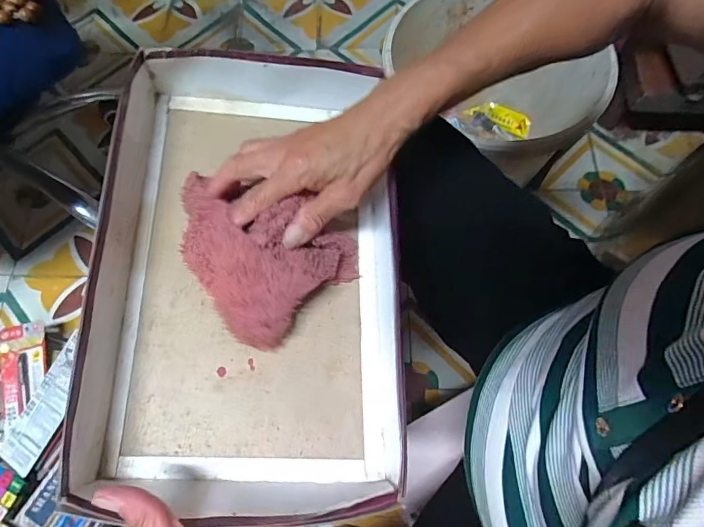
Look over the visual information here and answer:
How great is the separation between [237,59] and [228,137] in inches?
2.66

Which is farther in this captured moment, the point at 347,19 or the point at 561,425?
the point at 347,19

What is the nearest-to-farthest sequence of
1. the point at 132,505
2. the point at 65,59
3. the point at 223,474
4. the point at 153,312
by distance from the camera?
1. the point at 132,505
2. the point at 223,474
3. the point at 153,312
4. the point at 65,59

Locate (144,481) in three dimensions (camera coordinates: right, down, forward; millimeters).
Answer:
(-147, 155, 285)

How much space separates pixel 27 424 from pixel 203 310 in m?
0.535

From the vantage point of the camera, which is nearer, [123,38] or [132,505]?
[132,505]

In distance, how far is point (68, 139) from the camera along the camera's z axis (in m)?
0.943

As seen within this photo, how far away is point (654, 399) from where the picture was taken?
9.22 inches

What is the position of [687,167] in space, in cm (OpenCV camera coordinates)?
(45.9, -13.2, 62.4)

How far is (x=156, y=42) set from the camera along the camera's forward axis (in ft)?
3.457

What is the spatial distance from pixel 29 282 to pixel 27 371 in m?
0.210

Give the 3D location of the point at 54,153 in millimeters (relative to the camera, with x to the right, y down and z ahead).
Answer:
(-694, -255, 927)

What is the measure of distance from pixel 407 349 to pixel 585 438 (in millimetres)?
500

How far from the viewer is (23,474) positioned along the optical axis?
59.0cm

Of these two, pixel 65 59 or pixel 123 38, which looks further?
pixel 123 38

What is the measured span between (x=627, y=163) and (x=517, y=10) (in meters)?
0.792

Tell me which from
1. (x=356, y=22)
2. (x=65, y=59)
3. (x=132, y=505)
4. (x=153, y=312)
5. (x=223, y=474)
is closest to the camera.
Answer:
(x=132, y=505)

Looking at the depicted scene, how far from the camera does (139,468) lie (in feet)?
0.945

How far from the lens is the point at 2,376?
689 millimetres

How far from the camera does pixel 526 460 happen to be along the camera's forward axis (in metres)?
0.333

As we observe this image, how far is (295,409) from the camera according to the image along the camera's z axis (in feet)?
1.031

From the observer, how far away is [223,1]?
43.36 inches

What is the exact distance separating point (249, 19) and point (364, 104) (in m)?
0.984
